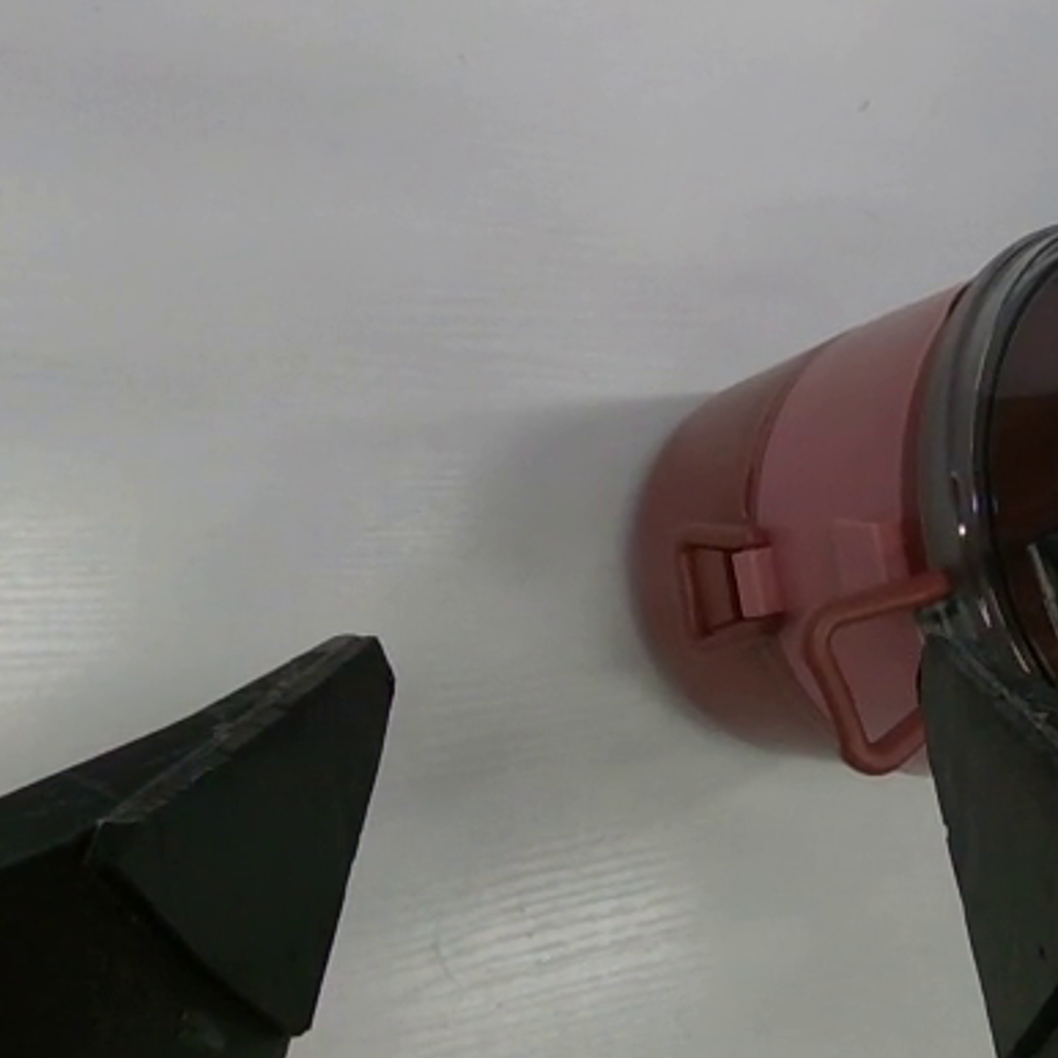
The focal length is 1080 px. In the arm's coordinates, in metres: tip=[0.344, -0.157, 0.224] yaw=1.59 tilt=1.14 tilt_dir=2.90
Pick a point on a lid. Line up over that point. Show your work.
Lid: at (1053, 489)
Spot straight below the gripper: (340, 700)
Offset right in the image ≈ 0.129 m
Offset up in the image ≈ 0.047 m
Image right, in the arm's axes = (cos(yaw), sin(yaw)) = (cos(1.59), sin(1.59)) = (-0.019, 1.000)
Image up, in the arm's axes = (-sin(yaw), cos(yaw)) = (-1.000, -0.019)
Move = offset right × image right + offset up × image up = 0.129 × (-0.019, 1.000) + 0.047 × (-1.000, -0.019) = (-0.049, 0.128) m
Goal = tip + move = (0.344, -0.157) + (-0.049, 0.128) = (0.295, -0.029) m
Length of the move = √((-0.049)² + 0.128²) = 0.137 m
Already lined up (within 0.02 m)? 0.137 ≥ 0.02, so no
